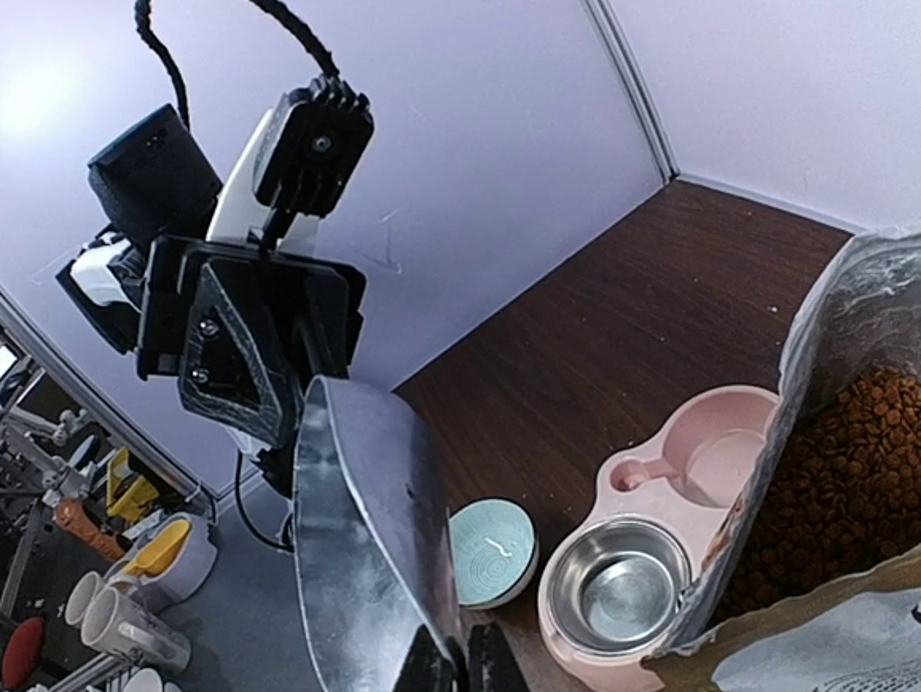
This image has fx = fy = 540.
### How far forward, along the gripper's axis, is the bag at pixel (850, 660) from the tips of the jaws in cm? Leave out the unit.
1.4

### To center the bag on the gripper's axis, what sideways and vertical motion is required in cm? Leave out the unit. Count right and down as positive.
+13.4, +6.0

